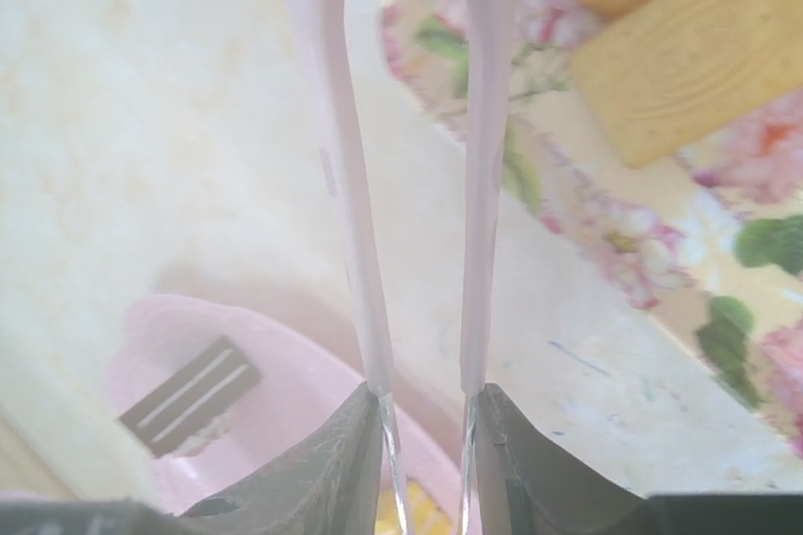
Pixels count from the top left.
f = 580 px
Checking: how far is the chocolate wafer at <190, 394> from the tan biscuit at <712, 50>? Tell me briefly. About 27.1 cm, straight-line.
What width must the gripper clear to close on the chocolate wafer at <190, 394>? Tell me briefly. I'd say 3.8 cm.
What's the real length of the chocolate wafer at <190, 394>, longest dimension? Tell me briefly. I'd say 7.0 cm.
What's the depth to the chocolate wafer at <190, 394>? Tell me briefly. 29.4 cm.
